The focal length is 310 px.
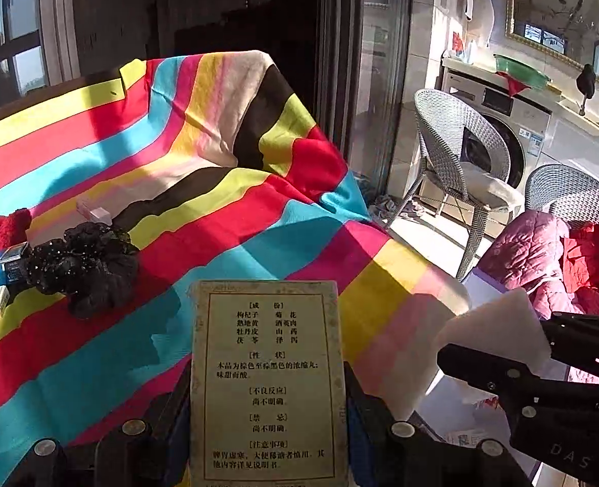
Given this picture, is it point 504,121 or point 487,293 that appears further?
point 504,121

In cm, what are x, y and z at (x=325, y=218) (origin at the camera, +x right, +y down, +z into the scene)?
(2.6, -2.5, 30.8)

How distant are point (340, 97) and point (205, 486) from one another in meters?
1.184

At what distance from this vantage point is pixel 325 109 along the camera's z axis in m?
1.078

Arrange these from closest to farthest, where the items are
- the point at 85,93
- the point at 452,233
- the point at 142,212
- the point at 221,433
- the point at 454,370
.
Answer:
the point at 221,433 < the point at 454,370 < the point at 142,212 < the point at 85,93 < the point at 452,233

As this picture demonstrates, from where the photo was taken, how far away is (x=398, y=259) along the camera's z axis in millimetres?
282

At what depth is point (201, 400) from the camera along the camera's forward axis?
8.3 centimetres

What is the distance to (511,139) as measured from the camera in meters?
1.266

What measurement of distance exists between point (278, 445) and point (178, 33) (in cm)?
401.1

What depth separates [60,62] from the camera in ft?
1.253

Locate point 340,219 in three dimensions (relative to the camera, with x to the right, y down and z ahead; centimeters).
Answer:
(4.0, -2.4, 30.6)

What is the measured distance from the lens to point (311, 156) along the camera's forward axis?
338mm

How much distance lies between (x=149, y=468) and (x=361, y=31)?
1.218 metres

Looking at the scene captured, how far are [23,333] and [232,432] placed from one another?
235 millimetres

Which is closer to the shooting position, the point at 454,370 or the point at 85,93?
the point at 454,370

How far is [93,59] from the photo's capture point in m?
2.961

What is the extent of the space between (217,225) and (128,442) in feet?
0.876

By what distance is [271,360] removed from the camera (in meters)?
0.093

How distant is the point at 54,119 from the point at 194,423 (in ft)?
1.746

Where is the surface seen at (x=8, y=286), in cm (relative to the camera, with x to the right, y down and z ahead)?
(-29.6, 3.1, 21.8)

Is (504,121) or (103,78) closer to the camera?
(103,78)

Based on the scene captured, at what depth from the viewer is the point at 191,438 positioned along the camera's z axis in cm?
7.6

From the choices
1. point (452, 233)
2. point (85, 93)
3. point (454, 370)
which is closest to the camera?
point (454, 370)
